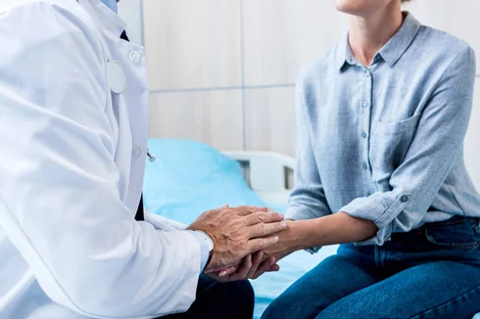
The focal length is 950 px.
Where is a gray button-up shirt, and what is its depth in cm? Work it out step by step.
Location: (387, 133)
Edges: (350, 213), (434, 29)
Size in the image = √((434 − 350)² + (213 − 29)²) = 202 px
Actual size ≈ 37.8 cm
Depth = focal length × actual size ÷ size in the image = 950 × 37.8 ÷ 202 = 177.8 cm
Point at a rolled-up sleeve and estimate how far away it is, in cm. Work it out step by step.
Location: (423, 155)
Edges: (374, 243), (474, 55)
Size in the image = √((474 − 374)² + (243 − 55)²) = 213 px
Actual size ≈ 38.0 cm
Depth = focal length × actual size ÷ size in the image = 950 × 38.0 ÷ 213 = 169.5 cm
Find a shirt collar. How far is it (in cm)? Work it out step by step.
Location: (387, 49)
Edges: (335, 63), (419, 29)
Size in the image = √((419 − 335)² + (63 − 29)²) = 91 px
Actual size ≈ 17.1 cm
Depth = focal length × actual size ÷ size in the image = 950 × 17.1 ÷ 91 = 178.5 cm
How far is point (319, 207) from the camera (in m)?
1.891
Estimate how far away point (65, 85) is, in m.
1.249
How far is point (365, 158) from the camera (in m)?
1.804
